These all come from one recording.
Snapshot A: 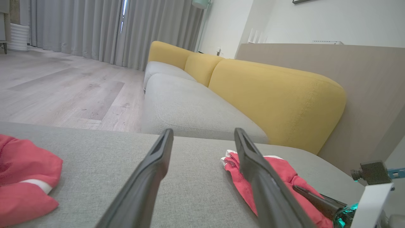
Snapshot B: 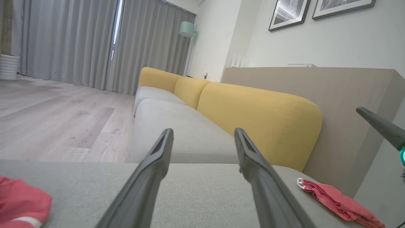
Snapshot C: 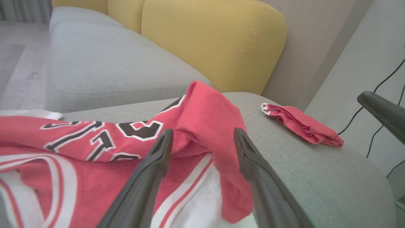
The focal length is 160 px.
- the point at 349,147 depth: 0.4 metres
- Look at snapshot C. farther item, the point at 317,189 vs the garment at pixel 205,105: the point at 317,189
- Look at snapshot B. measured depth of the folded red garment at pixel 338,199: 0.4 metres
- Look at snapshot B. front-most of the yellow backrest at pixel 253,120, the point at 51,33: the yellow backrest at pixel 253,120
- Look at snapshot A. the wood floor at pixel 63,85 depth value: 1.4 metres
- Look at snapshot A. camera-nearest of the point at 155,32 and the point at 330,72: the point at 330,72
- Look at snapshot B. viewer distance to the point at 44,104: 1.6 metres
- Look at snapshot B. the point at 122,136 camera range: 1.3 metres
